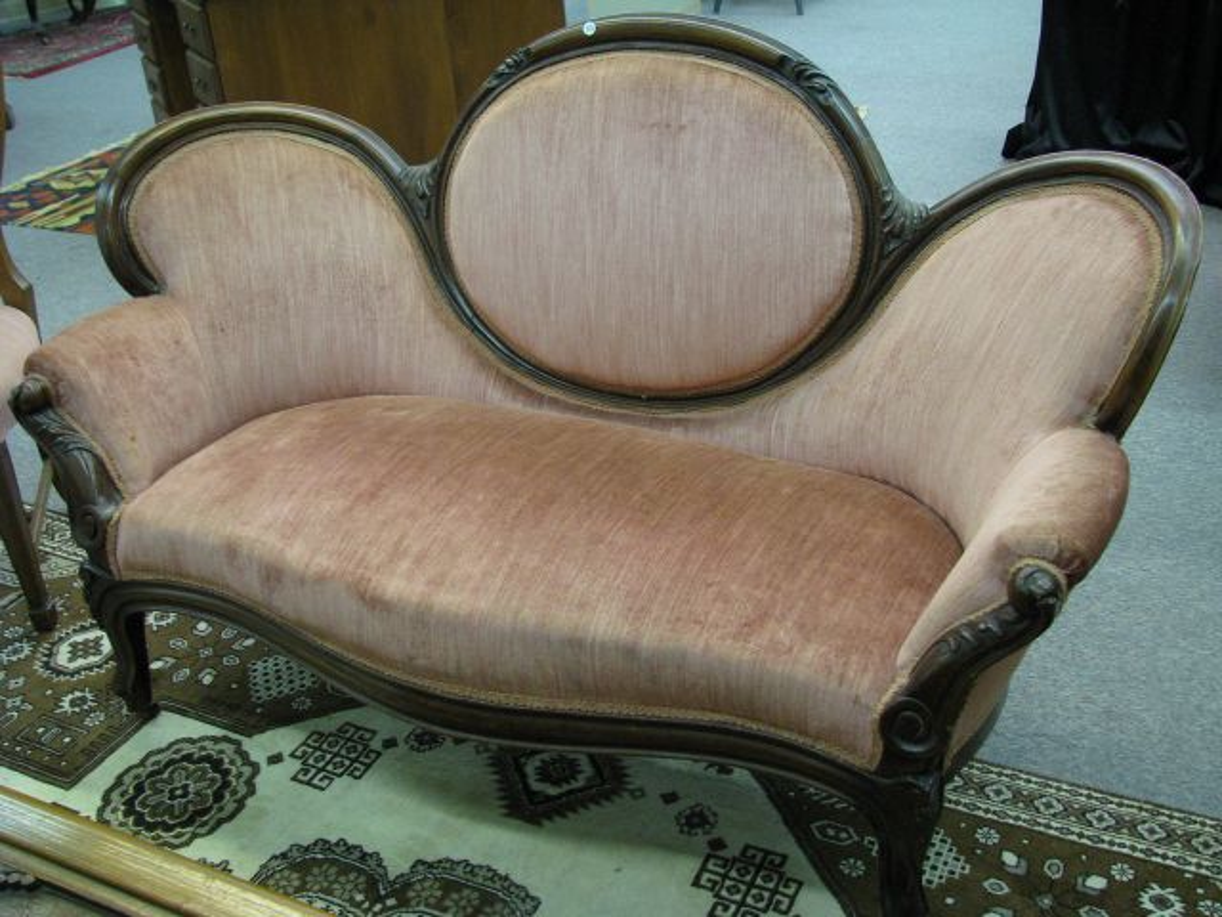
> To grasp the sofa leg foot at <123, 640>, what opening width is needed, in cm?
5.7 cm
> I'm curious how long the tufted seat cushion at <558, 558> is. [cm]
117.1 cm
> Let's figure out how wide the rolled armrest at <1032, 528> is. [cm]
15.8 cm
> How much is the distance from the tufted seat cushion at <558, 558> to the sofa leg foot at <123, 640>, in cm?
83.3 cm
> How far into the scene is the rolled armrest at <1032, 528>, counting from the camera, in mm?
2586 mm
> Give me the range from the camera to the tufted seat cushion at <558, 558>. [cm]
292.6 cm
